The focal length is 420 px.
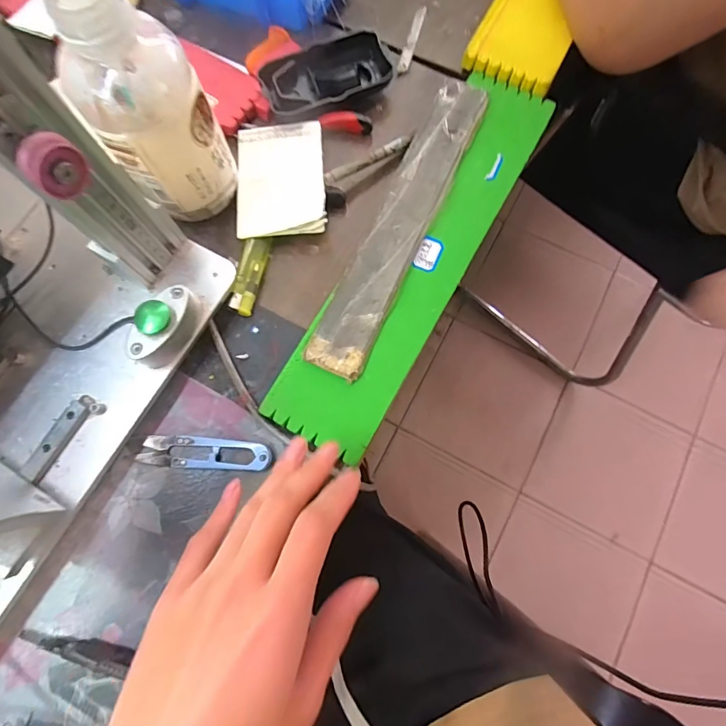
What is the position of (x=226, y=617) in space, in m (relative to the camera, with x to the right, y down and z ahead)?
(-0.059, 0.110, 0.181)

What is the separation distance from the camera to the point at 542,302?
3.863 feet

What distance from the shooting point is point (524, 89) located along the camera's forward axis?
1.206 feet

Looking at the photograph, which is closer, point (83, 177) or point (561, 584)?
point (83, 177)

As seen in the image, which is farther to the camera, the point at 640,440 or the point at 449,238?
the point at 640,440

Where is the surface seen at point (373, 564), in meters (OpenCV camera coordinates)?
(0.010, 0.187, 0.390)

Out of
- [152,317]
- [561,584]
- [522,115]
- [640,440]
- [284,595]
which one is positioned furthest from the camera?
[640,440]

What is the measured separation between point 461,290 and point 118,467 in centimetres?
87.7

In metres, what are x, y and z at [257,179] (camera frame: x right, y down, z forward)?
(-0.087, -0.151, 0.348)

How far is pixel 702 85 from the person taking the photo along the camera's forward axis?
1.366 feet

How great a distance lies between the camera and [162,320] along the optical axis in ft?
0.919

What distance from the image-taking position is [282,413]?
0.992 feet

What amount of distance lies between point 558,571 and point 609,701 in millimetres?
657

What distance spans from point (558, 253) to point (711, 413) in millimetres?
498

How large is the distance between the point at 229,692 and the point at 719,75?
60.7cm

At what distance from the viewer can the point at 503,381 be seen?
3.315 feet

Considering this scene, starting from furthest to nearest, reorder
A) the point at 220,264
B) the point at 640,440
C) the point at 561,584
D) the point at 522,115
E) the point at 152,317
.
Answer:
the point at 640,440, the point at 561,584, the point at 522,115, the point at 220,264, the point at 152,317

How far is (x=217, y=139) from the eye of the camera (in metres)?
0.304

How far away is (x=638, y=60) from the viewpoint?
0.348 meters

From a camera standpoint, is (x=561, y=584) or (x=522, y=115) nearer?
(x=522, y=115)

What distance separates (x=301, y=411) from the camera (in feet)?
0.990

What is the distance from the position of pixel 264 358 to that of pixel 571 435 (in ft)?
2.877
